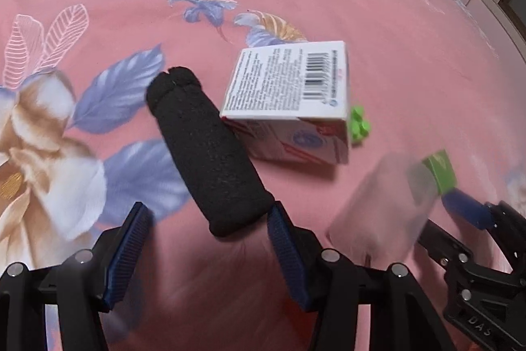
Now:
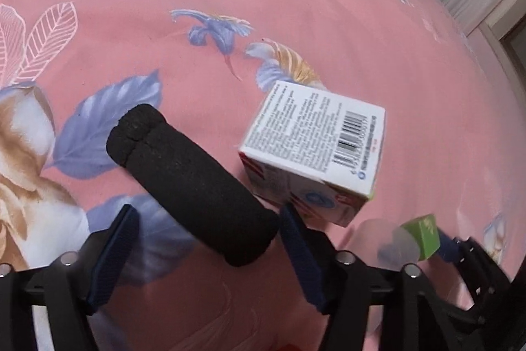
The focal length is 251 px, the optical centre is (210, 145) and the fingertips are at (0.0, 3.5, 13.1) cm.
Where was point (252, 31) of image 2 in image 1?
[238, 5]
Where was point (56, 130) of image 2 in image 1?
[76, 99]
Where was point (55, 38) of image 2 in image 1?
[70, 32]
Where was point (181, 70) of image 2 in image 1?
[179, 42]
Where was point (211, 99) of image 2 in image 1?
[207, 61]
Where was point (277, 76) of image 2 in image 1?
[265, 38]
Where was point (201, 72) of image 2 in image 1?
[197, 42]
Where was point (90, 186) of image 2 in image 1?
[106, 139]
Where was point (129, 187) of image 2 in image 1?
[140, 135]
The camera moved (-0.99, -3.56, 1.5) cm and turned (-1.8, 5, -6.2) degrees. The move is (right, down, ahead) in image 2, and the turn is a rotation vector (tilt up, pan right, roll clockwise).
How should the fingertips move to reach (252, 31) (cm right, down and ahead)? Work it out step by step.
In image 1: (238, 5)
Lens distortion: too large to triangulate
Depth ≈ 17.5 cm
Right of the camera ≈ 3.2 cm
Down from the camera ≈ -8.7 cm
Offset = (right, down, depth) - fingertips = (3.2, -8.7, 17.5) - (0.0, 3.5, 13.1) = (3.2, -12.2, 4.4) cm
Would closing now pinch that exact spot? no
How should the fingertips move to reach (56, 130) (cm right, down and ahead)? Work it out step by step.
In image 1: (76, 99)
Lens distortion: too large to triangulate
Depth ≈ 12.0 cm
Right of the camera ≈ -8.6 cm
Down from the camera ≈ -0.9 cm
Offset = (right, down, depth) - fingertips = (-8.6, -0.9, 12.0) - (0.0, 3.5, 13.1) = (-8.6, -4.4, -1.1) cm
Would closing now pinch that exact spot? no
